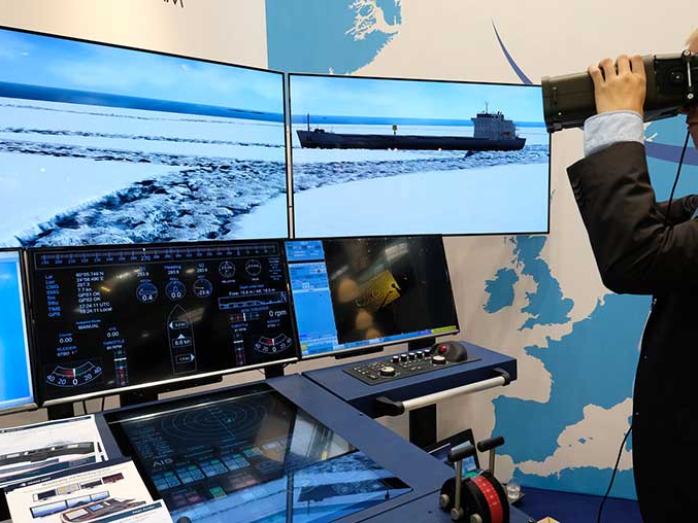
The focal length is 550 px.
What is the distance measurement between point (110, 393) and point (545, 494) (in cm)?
208

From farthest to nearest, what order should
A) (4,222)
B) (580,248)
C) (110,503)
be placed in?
(580,248)
(4,222)
(110,503)

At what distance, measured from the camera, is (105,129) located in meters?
1.79

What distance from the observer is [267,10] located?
2.70m

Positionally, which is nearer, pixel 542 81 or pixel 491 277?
pixel 542 81

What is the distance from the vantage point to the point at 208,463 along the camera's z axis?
1134 mm

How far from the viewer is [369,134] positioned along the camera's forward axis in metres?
2.16

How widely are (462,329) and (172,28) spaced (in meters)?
1.85

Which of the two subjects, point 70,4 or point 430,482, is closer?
point 430,482

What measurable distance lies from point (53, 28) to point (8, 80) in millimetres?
391

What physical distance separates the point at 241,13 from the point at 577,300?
2038 millimetres

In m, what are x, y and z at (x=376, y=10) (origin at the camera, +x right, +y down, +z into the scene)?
(0.13, -1.17, 2.54)

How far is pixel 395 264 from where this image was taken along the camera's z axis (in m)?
1.97

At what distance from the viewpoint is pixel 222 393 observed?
1561mm

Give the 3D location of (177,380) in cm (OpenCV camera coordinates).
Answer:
(-47, 33, 156)

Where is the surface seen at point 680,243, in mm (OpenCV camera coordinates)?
(542, -29, 849)

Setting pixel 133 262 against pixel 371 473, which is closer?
pixel 371 473

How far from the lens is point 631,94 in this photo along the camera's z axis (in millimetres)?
947

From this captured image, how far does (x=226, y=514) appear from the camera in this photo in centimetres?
95

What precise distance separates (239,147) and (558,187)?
1394 millimetres

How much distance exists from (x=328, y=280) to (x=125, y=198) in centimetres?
71

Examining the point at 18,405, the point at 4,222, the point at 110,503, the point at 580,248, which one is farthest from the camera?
the point at 580,248

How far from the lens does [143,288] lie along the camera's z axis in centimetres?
156
